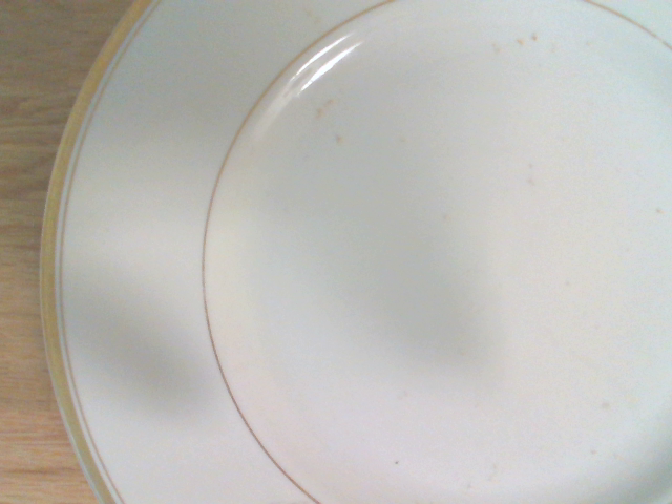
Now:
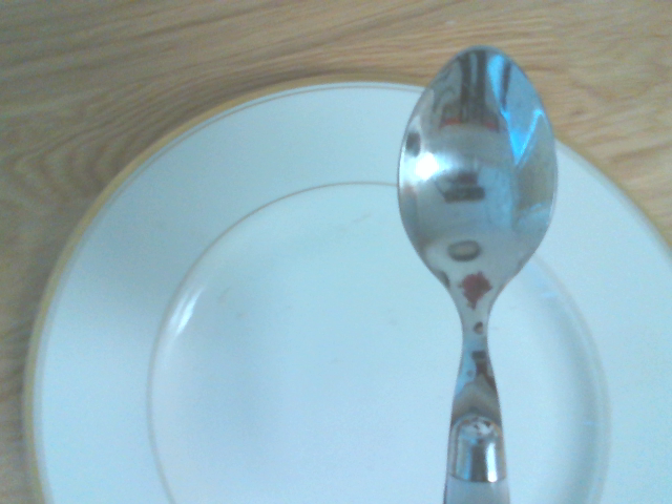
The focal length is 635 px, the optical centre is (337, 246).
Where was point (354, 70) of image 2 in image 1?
out of view
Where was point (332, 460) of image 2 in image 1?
[423, 332]
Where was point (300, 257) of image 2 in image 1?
[427, 76]
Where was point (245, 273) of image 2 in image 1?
[352, 83]
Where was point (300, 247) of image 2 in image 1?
[429, 62]
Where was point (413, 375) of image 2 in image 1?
[542, 249]
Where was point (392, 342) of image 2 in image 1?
[523, 205]
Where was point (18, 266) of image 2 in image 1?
[60, 23]
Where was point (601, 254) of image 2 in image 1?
out of view
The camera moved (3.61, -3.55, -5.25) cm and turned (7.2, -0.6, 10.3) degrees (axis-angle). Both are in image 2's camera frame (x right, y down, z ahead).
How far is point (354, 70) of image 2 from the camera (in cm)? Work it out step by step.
Same point in image 1: out of view, so can't triangulate
Depth ≈ 26.5 cm
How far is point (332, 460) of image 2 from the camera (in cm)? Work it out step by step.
Same point in image 1: (423, 332)
Lens distortion: small
With the camera's turn undone = (423, 332) rotated by (-7.2, 0.6, -10.3) degrees = (454, 397)
Disparity in x = 454 − 332 = 122 px
Pixels from centre = 454 − 337 = 117 px
Depth = (focal length × move right − pixels from centre × move ahead) ÷ disparity = (635 × 3.61 − 117 × (-5.25)) ÷ 122 = (2292.35 − (-614.25)) ÷ 122 = 2906.6 ÷ 122 = 23.8 cm
